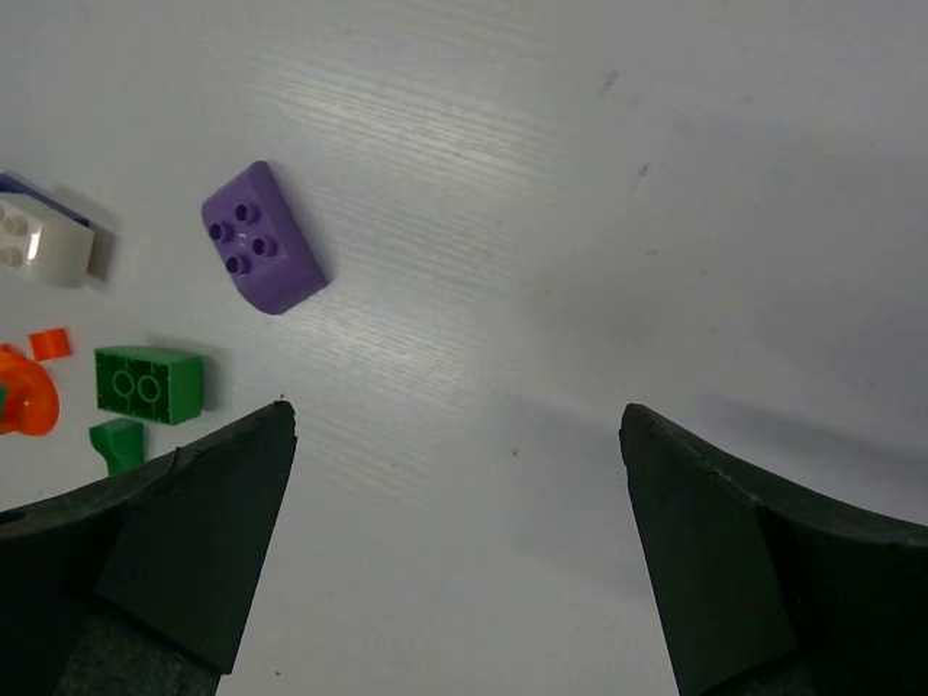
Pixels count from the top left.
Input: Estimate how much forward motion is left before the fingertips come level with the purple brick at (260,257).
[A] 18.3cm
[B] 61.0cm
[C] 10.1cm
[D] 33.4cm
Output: [C] 10.1cm
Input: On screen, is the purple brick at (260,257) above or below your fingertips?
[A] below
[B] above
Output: [B] above
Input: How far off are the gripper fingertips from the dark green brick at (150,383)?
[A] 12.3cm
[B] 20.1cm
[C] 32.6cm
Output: [B] 20.1cm
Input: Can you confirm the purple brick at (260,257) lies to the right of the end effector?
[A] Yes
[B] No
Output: [B] No
